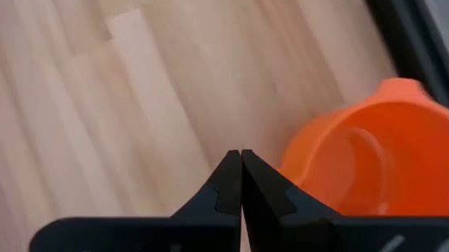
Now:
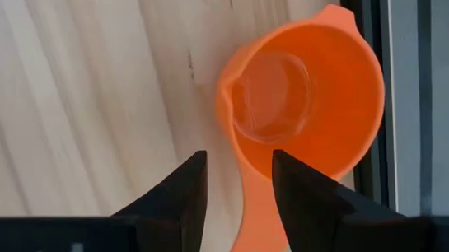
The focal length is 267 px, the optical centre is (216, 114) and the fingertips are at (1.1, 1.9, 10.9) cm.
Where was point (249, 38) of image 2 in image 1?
[301, 119]
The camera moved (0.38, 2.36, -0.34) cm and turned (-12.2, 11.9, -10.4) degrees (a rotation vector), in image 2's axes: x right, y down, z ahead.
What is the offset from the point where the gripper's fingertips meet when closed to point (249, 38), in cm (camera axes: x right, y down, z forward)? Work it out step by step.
In image 1: (301, 119)
Lens distortion: small
Without the rotation = (301, 119) rotated by (12.2, -11.9, 10.4) degrees = (247, 73)
Parallax in y = 73 - 38 = 35 px
Pixels from centre = 73 - 114 = -41 px
Depth = (focal length × move down - pixels from centre × move ahead) / parallax = (267 × 2.36 - (-41) × (-0.34)) / 35 = (630.12 - 13.94) / 35 = 616.18 / 35 = 17.6 cm
Right of the camera = (x - centre x) × depth / focal length = (249 - 216) × 17.6 / 267 = 2.2 cm
Down from the camera = (y - centre y) × depth / focal length = (38 - 114) × 17.6 / 267 = -5.0 cm
Offset = (right, down, depth) - fingertips = (2.2, -5.0, 17.6) - (1.1, 1.9, 10.9) = (1.1, -6.9, 6.7) cm
Between the fingers? no
